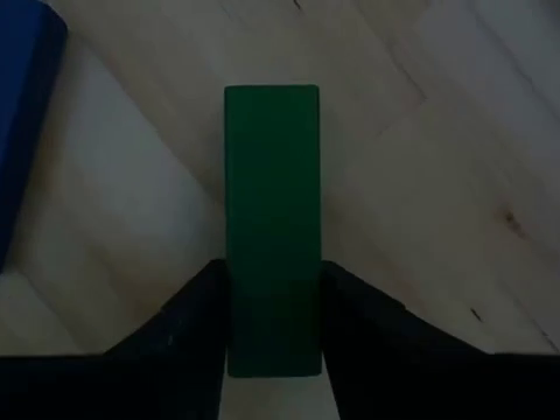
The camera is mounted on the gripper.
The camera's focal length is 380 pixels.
the green block width (real): 2.3 cm
length (the green block): 7.1 cm
the green block camera range: 9.1 cm
